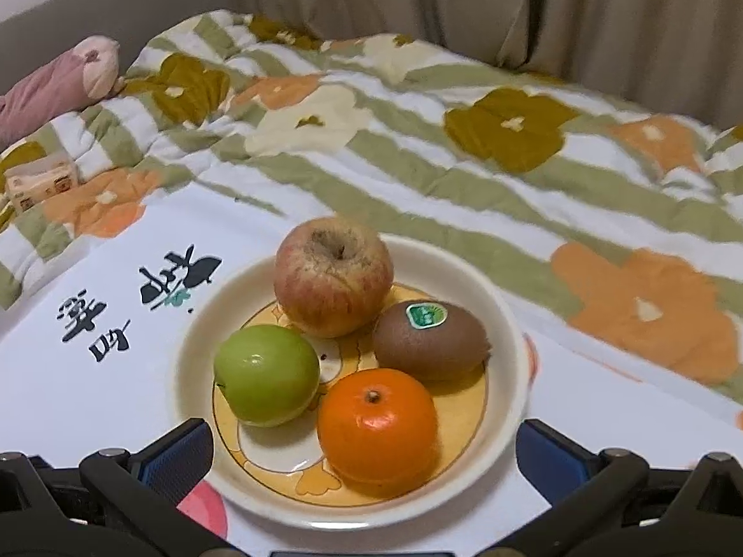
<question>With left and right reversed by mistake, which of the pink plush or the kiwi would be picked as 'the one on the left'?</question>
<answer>The kiwi.</answer>
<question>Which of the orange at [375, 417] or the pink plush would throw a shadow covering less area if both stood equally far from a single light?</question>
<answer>The orange.</answer>
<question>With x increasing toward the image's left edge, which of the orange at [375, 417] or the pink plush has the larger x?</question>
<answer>The pink plush.</answer>
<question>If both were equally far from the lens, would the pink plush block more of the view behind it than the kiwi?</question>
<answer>Yes.</answer>
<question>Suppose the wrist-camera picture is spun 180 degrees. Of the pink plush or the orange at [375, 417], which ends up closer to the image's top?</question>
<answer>The orange.</answer>
